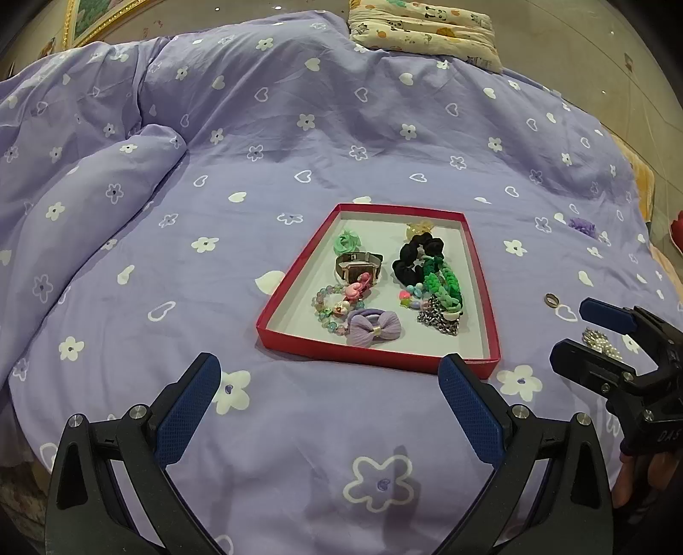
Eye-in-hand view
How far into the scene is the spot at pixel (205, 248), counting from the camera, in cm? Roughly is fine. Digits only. 36
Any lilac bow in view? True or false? true
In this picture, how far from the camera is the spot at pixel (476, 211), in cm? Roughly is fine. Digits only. 42
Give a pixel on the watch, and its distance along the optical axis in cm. (357, 268), 29 centimeters
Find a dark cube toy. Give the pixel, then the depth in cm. no dark cube toy in view
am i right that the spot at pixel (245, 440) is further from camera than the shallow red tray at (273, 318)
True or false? false
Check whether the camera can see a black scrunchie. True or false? true
